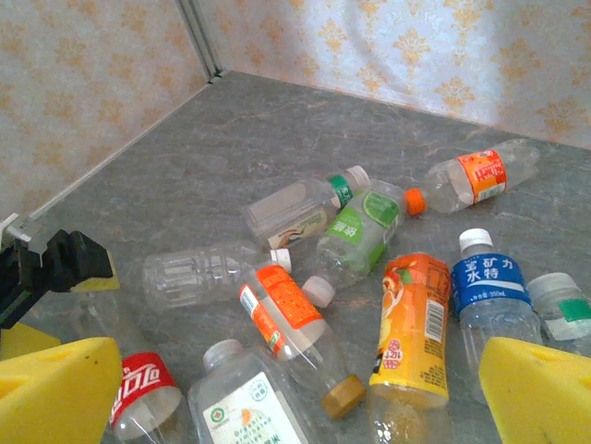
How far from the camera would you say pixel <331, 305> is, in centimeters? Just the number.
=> 39.8
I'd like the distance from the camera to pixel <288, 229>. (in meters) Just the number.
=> 0.427
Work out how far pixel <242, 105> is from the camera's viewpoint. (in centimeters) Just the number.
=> 70.5
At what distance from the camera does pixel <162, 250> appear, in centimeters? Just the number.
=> 50.3
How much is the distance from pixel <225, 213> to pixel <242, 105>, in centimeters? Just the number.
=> 27.9
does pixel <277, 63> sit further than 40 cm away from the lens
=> Yep.
